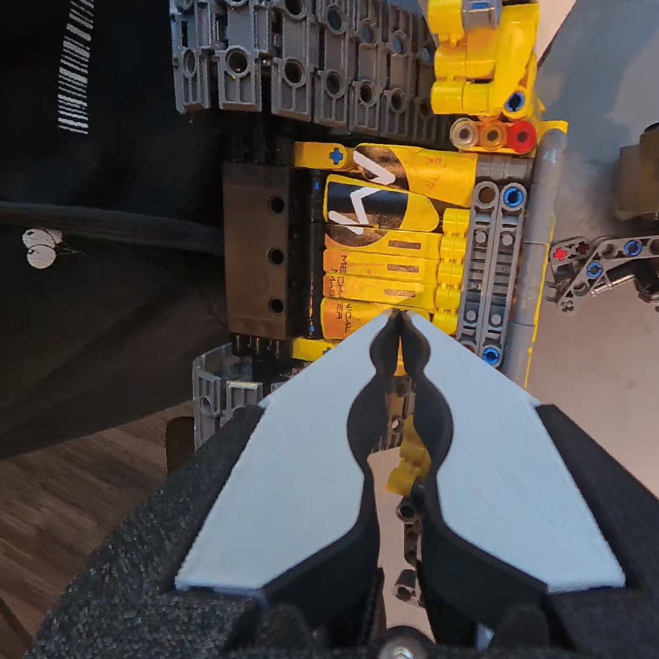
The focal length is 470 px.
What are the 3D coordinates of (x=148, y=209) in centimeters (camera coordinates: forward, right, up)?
(21.7, -7.3, 4.9)

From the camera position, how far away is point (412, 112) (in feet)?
0.50

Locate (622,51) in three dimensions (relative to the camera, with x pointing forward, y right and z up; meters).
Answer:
(0.187, 0.124, 0.116)

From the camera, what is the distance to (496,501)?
7.0cm

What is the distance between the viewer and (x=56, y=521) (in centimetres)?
180.1

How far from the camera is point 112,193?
0.687 ft

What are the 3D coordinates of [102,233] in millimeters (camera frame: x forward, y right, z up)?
(196, -82, 35)

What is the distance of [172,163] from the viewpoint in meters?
0.22

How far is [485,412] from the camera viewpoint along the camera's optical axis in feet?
0.29

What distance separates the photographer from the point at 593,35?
192 millimetres

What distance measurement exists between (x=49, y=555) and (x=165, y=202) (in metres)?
2.10

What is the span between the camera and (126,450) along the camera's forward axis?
1531 mm

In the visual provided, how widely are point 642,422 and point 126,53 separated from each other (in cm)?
27.4

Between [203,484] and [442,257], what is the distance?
0.10 metres

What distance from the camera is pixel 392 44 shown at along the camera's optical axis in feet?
0.47
